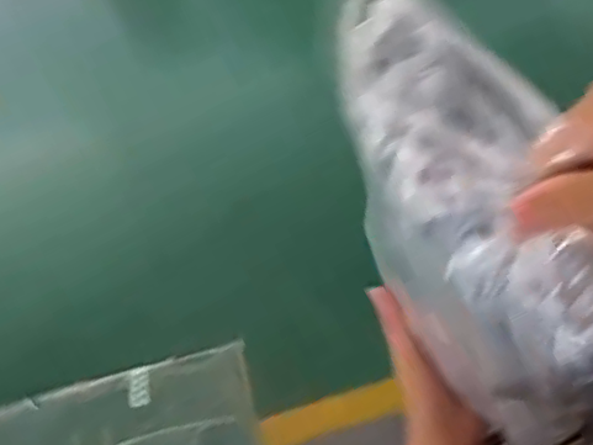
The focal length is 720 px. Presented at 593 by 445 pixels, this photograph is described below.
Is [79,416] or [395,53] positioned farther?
[79,416]

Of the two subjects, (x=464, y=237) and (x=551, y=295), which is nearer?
(x=551, y=295)

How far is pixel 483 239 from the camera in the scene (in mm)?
329

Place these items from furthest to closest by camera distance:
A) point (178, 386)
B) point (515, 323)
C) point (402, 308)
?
point (178, 386) > point (402, 308) > point (515, 323)

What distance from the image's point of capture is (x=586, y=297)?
29.3 centimetres

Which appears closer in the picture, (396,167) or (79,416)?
(396,167)

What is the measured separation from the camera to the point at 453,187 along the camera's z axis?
1.101 ft

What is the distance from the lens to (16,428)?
0.663 metres

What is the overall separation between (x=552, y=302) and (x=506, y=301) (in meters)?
0.023

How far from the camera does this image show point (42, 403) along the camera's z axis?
662 millimetres

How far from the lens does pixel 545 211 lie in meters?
0.278

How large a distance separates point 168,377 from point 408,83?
381 mm

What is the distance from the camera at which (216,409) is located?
625mm

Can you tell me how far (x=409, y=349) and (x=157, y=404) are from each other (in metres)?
0.235

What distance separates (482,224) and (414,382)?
21.6cm

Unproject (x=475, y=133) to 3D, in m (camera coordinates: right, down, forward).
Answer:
(0.082, -0.041, 0.326)

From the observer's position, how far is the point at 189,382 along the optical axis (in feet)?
2.080

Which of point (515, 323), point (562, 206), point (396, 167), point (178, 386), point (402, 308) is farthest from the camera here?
point (178, 386)

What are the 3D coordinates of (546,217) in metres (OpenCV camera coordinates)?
(0.099, -0.002, 0.278)

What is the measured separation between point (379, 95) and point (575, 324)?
0.152 m

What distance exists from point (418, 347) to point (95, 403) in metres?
0.294

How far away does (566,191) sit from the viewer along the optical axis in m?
0.274

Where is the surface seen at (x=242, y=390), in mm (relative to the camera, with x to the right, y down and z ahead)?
(-44, 142, 636)
